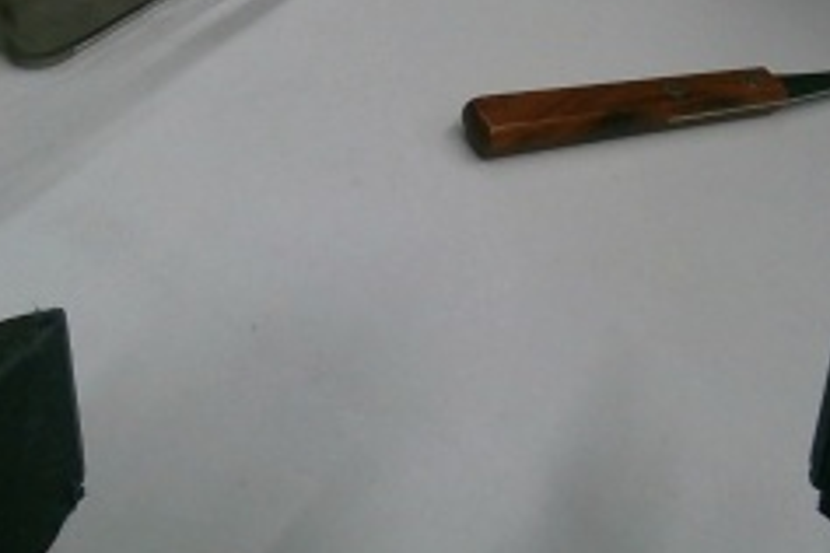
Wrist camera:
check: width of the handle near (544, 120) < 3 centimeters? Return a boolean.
True
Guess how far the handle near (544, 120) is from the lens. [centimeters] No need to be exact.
20
